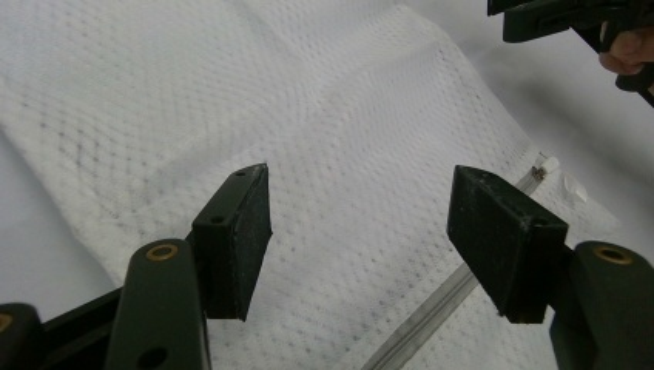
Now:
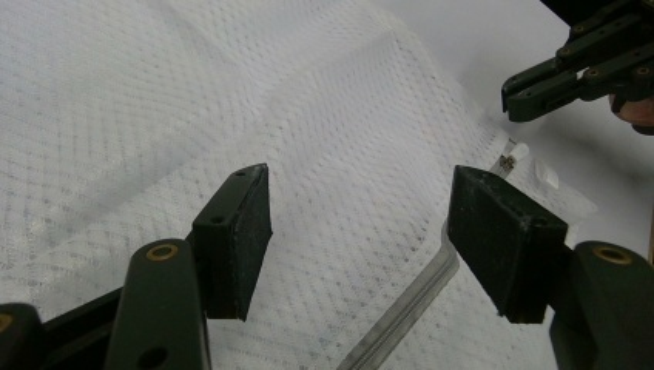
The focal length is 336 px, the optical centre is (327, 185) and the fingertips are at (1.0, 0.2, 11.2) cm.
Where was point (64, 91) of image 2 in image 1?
[152, 69]
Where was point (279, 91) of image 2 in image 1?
[338, 87]
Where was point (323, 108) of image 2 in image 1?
[377, 106]
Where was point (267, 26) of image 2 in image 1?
[326, 28]
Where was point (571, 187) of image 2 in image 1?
[596, 201]
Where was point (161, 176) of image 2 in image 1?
[234, 153]
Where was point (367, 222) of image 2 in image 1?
[407, 223]
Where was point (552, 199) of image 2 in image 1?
[580, 212]
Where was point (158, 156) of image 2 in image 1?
[234, 134]
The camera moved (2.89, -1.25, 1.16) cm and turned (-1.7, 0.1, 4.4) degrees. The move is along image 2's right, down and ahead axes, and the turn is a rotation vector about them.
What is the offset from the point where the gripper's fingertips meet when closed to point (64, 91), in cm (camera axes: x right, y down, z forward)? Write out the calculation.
Match in image 1: (152, 69)
Lens distortion: small
Without the rotation = (152, 69) rotated by (1.7, -0.1, -4.4) degrees = (141, 72)
Disparity in x = 141 - 64 = 77 px
Pixels from centre = 141 - 327 = -186 px
Depth = (focal length * move right - pixels from centre * move ahead) / disparity = (336 * 2.89 - (-186) * 1.16) / 77 = (971.04 - (-215.76)) / 77 = 1186.8 / 77 = 15.4 cm
Right of the camera: about -12.2 cm
Down from the camera: about -4.4 cm
Offset = (right, down, depth) - fingertips = (-12.2, -4.4, 15.4) - (1.0, 0.2, 11.2) = (-13.2, -4.6, 4.2) cm
Between the fingers? no
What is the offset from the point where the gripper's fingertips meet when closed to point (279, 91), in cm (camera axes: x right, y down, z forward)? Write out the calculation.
Match in image 1: (338, 87)
Lens distortion: small
Without the rotation = (338, 87) rotated by (1.7, -0.1, -4.4) degrees = (330, 76)
Disparity in x = 330 - 279 = 51 px
Pixels from centre = 330 - 327 = 3 px
Depth = (focal length * move right - pixels from centre * move ahead) / disparity = (336 * 2.89 - 3 * 1.16) / 51 = (971.04 - 3.48) / 51 = 967.56 / 51 = 19.0 cm
Right of the camera = (x - centre x) * depth / focal length = (279 - 327) * 19.0 / 336 = -2.7 cm
Down from the camera = (y - centre y) * depth / focal length = (91 - 185) * 19.0 / 336 = -5.3 cm
Offset = (right, down, depth) - fingertips = (-2.7, -5.3, 19.0) - (1.0, 0.2, 11.2) = (-3.7, -5.5, 7.8) cm
Between the fingers? no
